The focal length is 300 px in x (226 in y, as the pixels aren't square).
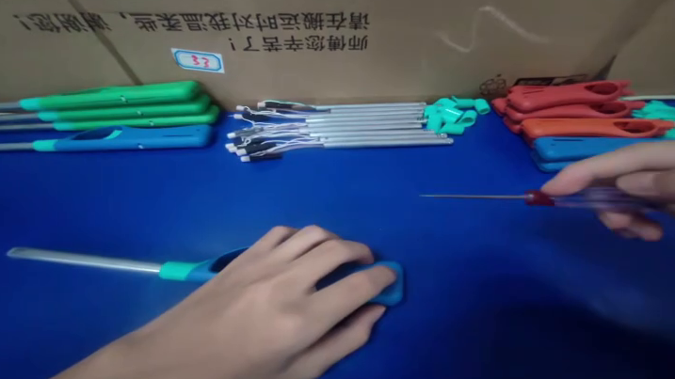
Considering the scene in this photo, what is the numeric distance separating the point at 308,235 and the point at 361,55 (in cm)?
24.3

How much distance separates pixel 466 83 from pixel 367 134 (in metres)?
0.149

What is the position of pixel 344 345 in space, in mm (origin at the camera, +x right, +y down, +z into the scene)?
(4, 110, 170)

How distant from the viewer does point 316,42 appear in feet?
0.895

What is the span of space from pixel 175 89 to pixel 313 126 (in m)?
0.139

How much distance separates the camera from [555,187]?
0.467 feet

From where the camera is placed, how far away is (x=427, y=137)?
1.010ft

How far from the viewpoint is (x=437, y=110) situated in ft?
1.094

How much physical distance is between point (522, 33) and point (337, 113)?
20.8cm

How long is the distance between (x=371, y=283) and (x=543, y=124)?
0.263 metres

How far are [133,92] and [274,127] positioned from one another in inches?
5.39

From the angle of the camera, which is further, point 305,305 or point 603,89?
point 603,89

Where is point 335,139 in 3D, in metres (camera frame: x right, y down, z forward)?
(-0.001, -0.068, 0.304)

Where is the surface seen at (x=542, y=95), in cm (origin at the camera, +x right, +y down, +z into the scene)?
(21.1, -12.7, 29.0)

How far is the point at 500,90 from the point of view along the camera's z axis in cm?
33.8

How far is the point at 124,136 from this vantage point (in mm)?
304

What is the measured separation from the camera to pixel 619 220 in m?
0.140

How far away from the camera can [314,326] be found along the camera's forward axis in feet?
0.456

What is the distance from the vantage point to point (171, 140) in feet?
0.986
